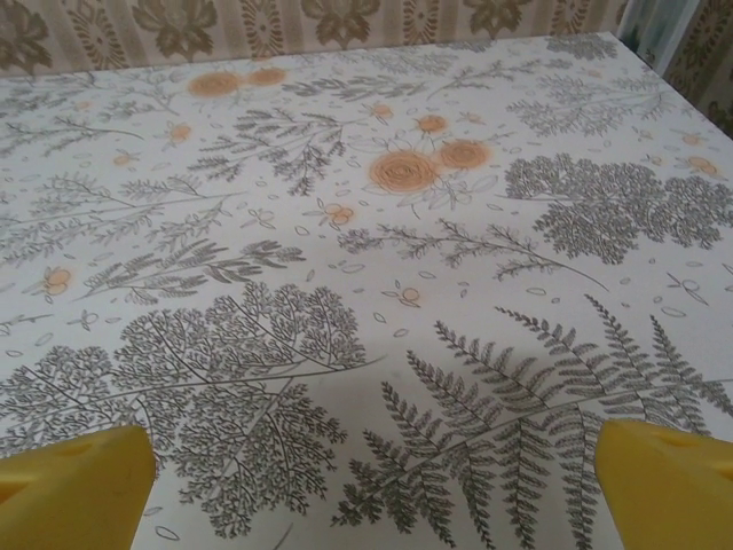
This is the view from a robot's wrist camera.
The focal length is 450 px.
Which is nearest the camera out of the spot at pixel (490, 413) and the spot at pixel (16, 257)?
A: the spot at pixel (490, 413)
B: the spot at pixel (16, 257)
A
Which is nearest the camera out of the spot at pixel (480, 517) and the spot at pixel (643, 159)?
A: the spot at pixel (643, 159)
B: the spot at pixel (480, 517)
B
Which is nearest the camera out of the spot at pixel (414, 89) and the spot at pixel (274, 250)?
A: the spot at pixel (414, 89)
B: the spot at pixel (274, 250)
B
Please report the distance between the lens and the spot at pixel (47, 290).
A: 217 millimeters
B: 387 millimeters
A
